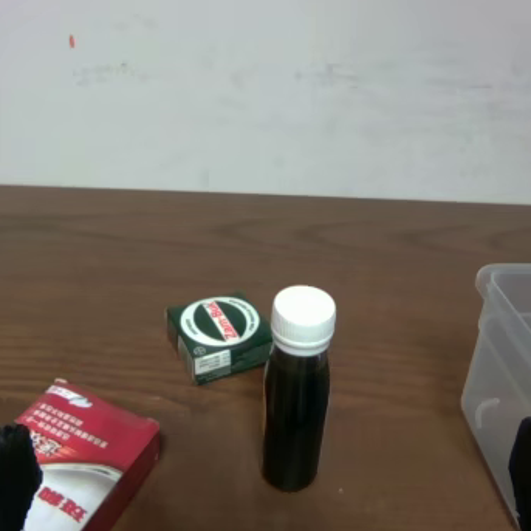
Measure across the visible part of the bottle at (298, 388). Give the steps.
True size: about 3.2 cm
Opposite edges: (263, 386), (328, 391)
Size in pixels = sqrt((328 - 263)^2 + (391 - 386)^2) = 65 px
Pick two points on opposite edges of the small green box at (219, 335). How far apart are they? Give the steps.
True size: about 6.0 cm
Opposite edges: (208, 298), (232, 374)
Size in pixels = sqrt((232 - 208)^2 + (374 - 298)^2) = 80 px
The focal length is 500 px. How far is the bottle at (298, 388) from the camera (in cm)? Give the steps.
Distance = focal length * true size / size in pixels = 500 * 3.2 / 65 = 24.6 cm
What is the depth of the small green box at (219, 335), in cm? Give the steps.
Distance = focal length * true size / size in pixels = 500 * 6.0 / 80 = 37.5 cm
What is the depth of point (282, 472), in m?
0.268
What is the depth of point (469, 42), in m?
0.527
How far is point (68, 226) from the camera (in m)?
0.530
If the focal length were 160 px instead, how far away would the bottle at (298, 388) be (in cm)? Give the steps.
Distance = focal length * true size / size in pixels = 160 * 3.2 / 65 = 7.9 cm
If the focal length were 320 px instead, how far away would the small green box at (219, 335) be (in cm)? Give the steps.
Distance = focal length * true size / size in pixels = 320 * 6.0 / 80 = 24.0 cm
